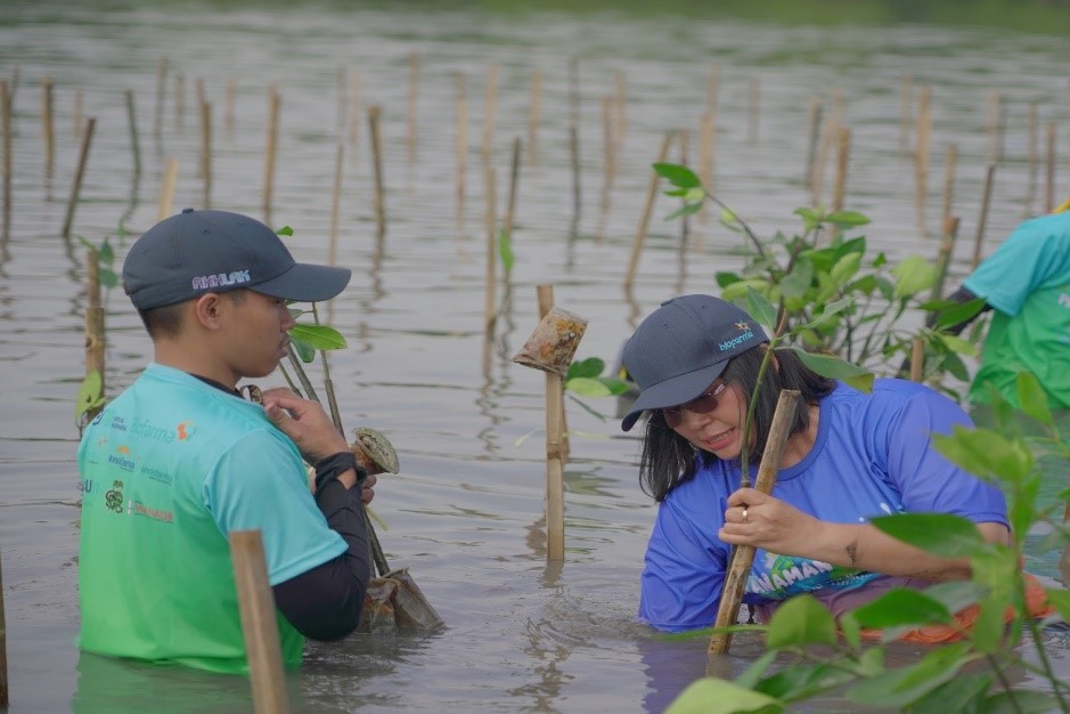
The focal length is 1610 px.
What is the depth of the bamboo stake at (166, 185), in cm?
770.7
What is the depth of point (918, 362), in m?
6.15
